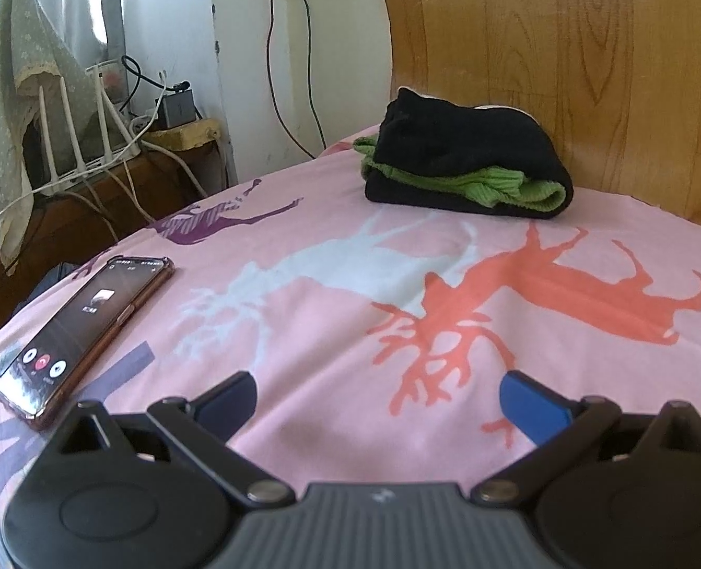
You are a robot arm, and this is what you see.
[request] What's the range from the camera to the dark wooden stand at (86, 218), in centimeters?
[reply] Roughly 47.4 cm from the viewpoint.
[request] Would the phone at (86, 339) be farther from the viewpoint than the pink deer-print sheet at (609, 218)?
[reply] no
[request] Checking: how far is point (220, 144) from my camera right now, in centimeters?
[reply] It's roughly 61.2 cm from the lens.
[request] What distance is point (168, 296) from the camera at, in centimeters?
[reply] Roughly 23.9 cm.
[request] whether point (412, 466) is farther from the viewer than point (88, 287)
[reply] no
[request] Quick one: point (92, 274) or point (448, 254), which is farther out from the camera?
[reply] Point (92, 274) is more distant.
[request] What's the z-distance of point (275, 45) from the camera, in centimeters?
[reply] Depth: 57.2 cm.
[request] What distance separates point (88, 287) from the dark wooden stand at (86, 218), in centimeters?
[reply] Around 30.8 cm.
